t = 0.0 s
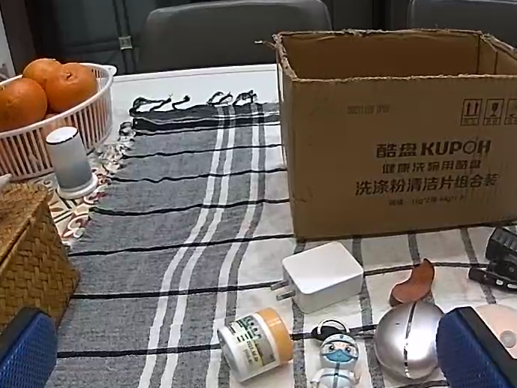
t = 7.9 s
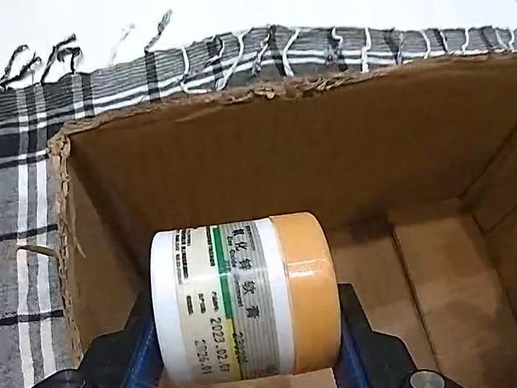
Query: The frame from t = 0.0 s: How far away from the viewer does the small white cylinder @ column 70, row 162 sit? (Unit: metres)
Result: It's about 0.487m away.
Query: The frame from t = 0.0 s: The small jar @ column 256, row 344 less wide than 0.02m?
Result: no
